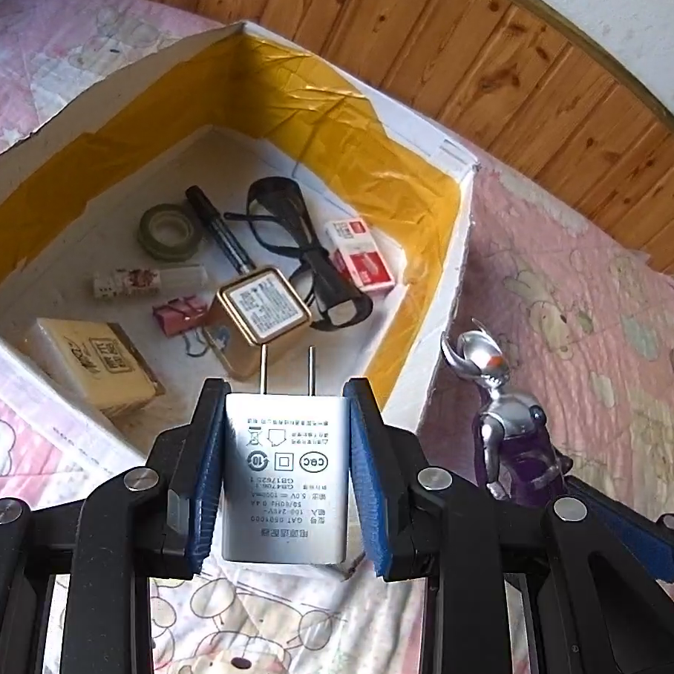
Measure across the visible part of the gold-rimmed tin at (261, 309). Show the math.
Actual size ≈ 6.3 cm
Edge pixels: (214, 350), (291, 285)
Size in the image = √((291 - 214)² + (350 - 285)²) = 101 px
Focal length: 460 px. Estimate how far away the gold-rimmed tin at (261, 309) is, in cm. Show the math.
Distance from the camera = focal length × actual size / size in the image = 460 × 6.3 / 101 = 28.7 cm
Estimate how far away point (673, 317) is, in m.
0.577
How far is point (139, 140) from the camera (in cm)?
31.2
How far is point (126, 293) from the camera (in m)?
0.291
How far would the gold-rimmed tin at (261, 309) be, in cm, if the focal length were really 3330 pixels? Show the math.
Distance from the camera = focal length × actual size / size in the image = 3330 × 6.3 / 101 = 207.7 cm
